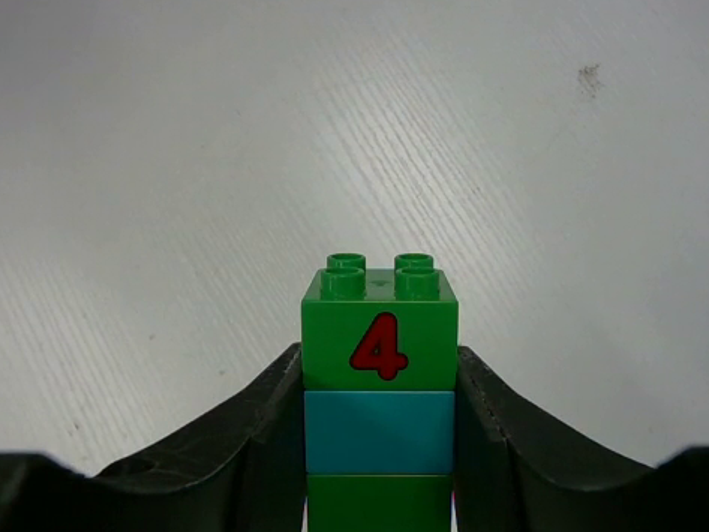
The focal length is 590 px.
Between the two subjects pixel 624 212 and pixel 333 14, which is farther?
pixel 333 14

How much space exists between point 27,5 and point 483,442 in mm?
367

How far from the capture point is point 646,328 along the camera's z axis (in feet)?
0.925

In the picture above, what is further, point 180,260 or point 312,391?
point 180,260

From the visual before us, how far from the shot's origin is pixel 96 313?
11.71 inches

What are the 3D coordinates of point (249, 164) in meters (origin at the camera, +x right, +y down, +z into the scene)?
(-0.054, -0.053, 0.311)

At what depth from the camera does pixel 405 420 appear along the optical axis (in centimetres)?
12.2

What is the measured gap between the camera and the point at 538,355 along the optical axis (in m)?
0.282

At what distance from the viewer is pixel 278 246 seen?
0.301 m

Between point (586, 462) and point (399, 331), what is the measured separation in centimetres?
5.2

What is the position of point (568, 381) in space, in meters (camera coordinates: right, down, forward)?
(0.103, 0.056, 0.279)

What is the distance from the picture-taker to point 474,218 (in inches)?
11.77

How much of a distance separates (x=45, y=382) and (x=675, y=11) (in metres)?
0.384

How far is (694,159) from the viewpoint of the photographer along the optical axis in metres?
0.300

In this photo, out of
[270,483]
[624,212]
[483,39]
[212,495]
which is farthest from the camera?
[483,39]

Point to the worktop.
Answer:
(579,216)

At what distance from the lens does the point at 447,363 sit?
120mm

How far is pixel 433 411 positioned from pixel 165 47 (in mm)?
283
